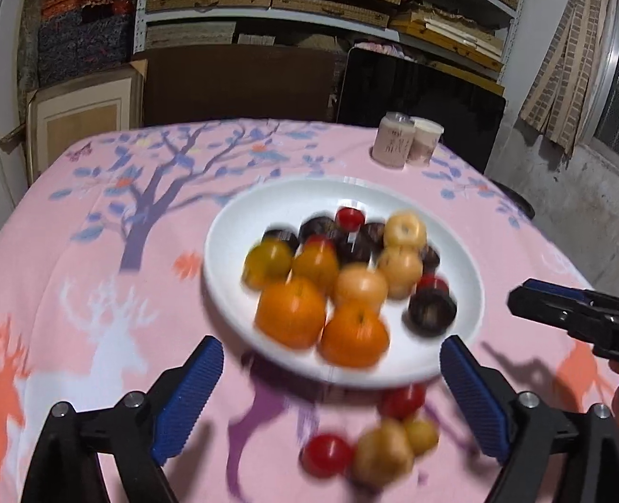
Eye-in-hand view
1. Which is more close to camera, pixel <429, 184> or the white plate located at <240, 224>?
The white plate located at <240, 224>
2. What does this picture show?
A robot gripper is over a pink table with a tree and deer pattern, where a white dish holds oranges and other small round produce, with a few more pieces lying in front of it.
3. Tell me the distance from the camera to pixel <574, 173>. No need to be exact.
Approximately 0.98 m
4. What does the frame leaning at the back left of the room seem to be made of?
Wood
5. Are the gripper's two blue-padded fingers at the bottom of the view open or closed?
Open
6. how far is the white plate located at <240, 224> from pixel <136, 301> in real life
No need to be exact.
Approximately 0.12 m
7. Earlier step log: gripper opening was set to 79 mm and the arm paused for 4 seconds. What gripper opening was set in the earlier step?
The gripper opening was set to 79 mm.
